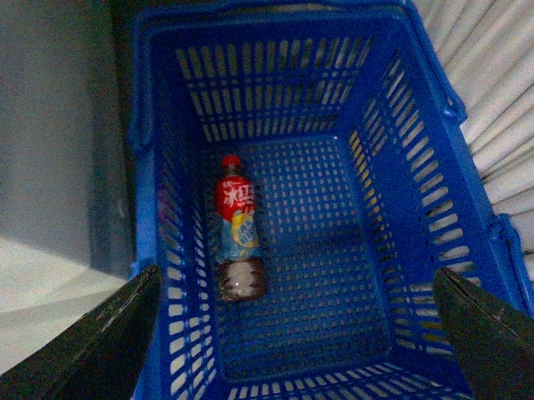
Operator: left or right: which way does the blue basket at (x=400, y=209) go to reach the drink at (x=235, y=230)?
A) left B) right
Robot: A
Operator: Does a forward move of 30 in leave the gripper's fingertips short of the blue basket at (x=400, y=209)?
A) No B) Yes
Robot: A
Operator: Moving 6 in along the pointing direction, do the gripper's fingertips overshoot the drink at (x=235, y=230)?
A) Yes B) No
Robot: B
